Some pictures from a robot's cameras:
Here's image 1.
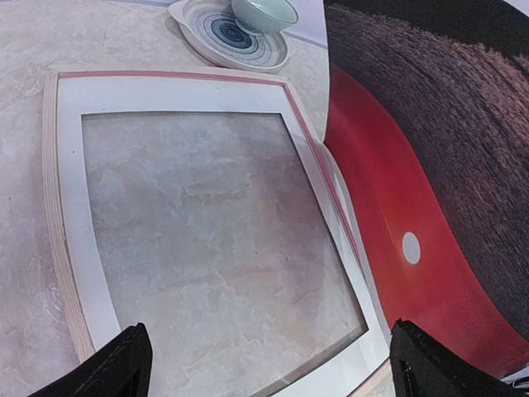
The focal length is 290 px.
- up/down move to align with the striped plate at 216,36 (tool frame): 134mm up
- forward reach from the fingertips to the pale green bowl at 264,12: 387mm
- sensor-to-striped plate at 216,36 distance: 382mm
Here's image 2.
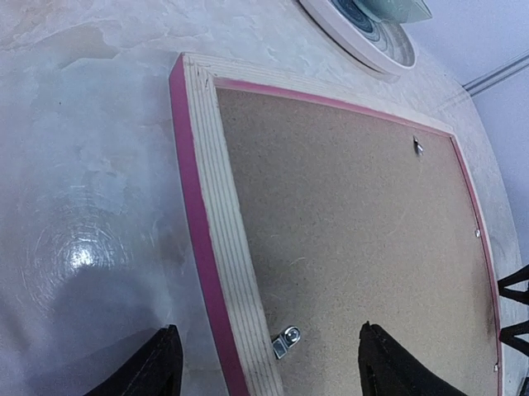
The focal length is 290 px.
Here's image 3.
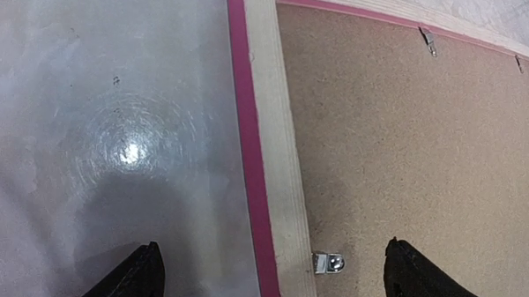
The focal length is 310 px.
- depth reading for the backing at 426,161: 148mm
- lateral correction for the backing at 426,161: Right
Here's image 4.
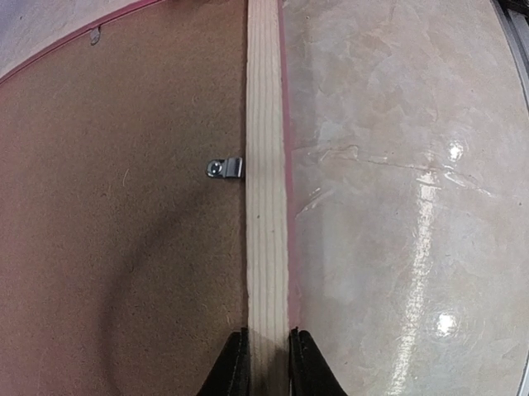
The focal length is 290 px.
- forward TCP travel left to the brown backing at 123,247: 64mm
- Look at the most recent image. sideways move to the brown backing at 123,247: 83mm left
